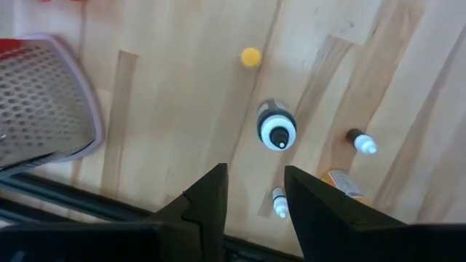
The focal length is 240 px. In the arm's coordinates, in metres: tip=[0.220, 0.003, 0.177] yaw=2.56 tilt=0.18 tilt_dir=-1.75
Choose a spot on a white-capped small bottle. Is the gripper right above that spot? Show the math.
White-capped small bottle: at (362, 141)
Going straight down, the gripper lands at: (254, 123)
Offset right in the image ≈ 0.111 m
Offset up in the image ≈ -0.014 m
Image right, in the arm's axes = (cos(yaw), sin(yaw)) = (cos(2.56), sin(2.56)) = (-0.836, 0.549)
Image up, in the arm's axes = (-sin(yaw), cos(yaw)) = (-0.549, -0.836)
Move = offset right · image right + offset up · image up = 0.111 · (-0.836, 0.549) + (-0.014) · (-0.549, -0.836) = (-0.085, 0.073) m
New position = tip + move = (0.220, 0.003) + (-0.085, 0.073) = (0.135, 0.076) m
Distance to move = √((-0.085)² + 0.073²) = 0.112 m
Lined up (within 0.02 m)? 0.112 ≥ 0.02, so no
